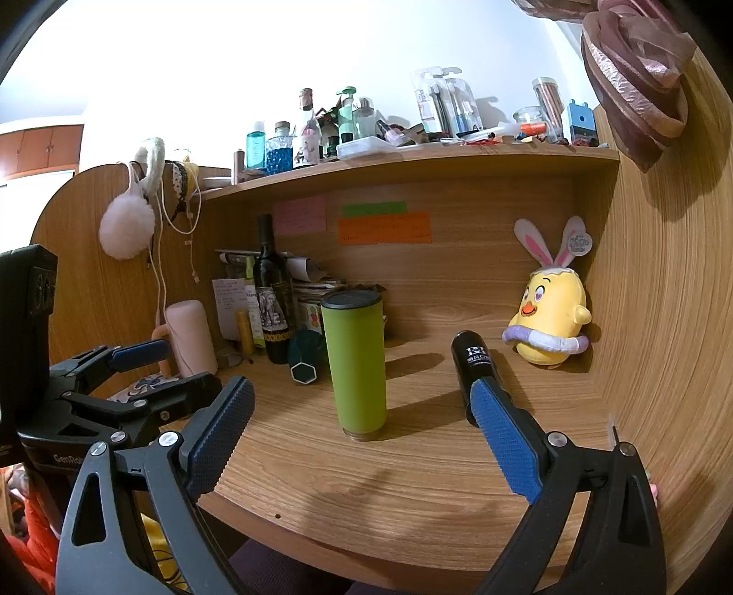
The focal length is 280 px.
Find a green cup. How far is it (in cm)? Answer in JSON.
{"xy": [352, 315], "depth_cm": 27.6}
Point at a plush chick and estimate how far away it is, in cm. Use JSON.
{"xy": [553, 308], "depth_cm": 38.3}
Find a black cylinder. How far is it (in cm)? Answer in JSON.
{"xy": [472, 358], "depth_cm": 38.8}
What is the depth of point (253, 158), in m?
0.521
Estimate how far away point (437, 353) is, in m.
0.547
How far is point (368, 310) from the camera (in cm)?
28.0
